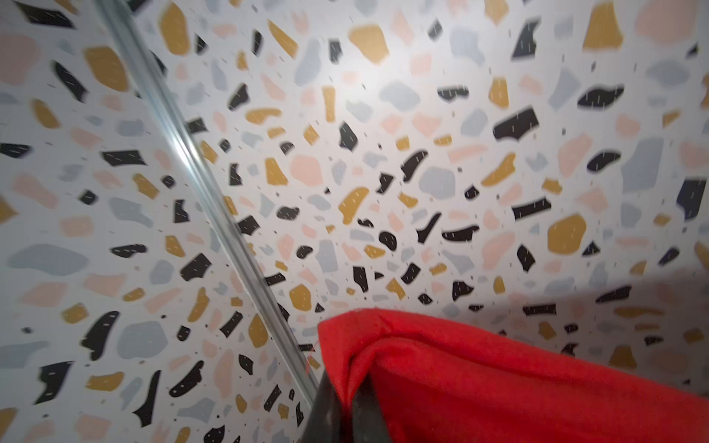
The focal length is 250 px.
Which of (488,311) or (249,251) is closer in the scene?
(488,311)

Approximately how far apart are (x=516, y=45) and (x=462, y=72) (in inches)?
2.69

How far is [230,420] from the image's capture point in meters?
0.44

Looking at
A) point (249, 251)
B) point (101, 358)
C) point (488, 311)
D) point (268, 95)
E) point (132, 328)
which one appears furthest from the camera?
point (249, 251)

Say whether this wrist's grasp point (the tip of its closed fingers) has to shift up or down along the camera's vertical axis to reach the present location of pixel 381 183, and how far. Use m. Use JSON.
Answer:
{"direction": "up", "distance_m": 0.129}

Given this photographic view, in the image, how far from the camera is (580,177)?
0.37m

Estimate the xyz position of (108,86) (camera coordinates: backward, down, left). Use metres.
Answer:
(-0.386, -0.211, 0.375)

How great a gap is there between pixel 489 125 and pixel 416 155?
0.11 meters

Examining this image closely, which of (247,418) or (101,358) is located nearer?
(101,358)

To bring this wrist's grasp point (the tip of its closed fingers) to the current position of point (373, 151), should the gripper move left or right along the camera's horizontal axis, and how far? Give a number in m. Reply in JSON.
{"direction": "right", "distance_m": 0.041}

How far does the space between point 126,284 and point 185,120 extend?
28.2 cm

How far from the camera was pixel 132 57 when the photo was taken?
0.41 meters

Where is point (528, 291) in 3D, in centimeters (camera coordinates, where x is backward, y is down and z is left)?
(-44.2, 9.9, -31.7)

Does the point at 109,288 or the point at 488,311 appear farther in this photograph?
the point at 488,311

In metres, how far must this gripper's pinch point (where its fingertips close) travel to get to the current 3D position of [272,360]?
0.54

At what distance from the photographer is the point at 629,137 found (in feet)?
1.11

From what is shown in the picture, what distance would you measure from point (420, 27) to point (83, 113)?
1.602 feet

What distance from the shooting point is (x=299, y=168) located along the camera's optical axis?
452 mm

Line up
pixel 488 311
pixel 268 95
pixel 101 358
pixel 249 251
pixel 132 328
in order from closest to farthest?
1. pixel 101 358
2. pixel 132 328
3. pixel 268 95
4. pixel 488 311
5. pixel 249 251

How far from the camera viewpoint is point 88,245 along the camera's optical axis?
0.33 metres

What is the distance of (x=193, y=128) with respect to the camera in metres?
0.46

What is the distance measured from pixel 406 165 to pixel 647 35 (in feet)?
1.03

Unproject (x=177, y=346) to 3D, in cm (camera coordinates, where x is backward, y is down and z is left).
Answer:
(-39.3, 16.9, 27.3)

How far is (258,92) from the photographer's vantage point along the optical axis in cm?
41.9

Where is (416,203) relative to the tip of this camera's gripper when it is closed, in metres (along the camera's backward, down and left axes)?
(-0.337, -0.095, -0.116)

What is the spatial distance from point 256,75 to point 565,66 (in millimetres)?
450

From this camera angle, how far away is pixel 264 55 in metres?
0.40
